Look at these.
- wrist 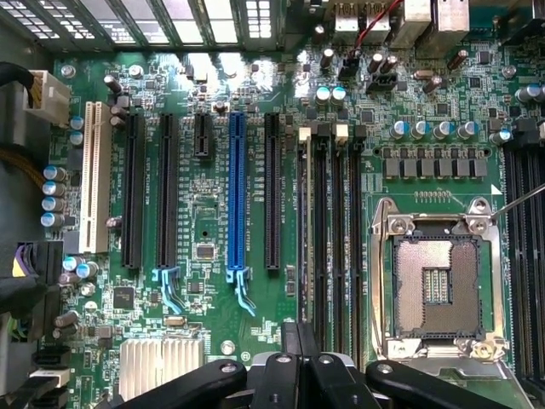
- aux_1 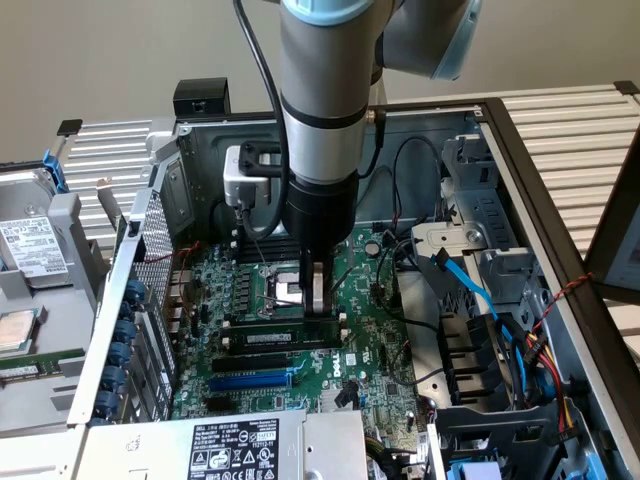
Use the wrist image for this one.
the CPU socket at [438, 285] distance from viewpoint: 0.194 m
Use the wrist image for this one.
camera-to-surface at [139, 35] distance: 0.191 m
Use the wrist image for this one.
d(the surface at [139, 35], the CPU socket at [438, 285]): 0.226 m
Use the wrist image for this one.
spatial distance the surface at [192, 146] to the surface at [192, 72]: 0.047 m
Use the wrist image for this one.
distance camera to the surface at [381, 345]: 0.190 m
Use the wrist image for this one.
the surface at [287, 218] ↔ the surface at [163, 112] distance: 0.099 m
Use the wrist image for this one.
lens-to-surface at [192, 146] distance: 0.202 m
